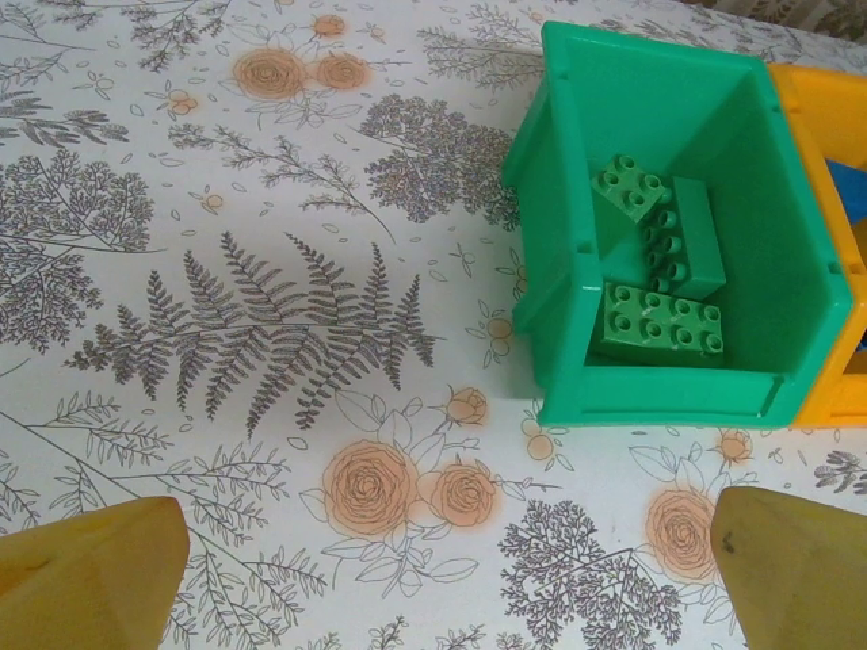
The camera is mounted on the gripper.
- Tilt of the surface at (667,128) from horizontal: 88 deg
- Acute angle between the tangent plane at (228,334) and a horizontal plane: 0 deg
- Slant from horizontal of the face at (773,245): 90 deg
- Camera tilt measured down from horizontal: 64 deg
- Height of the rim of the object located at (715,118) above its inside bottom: 7.6 centimetres
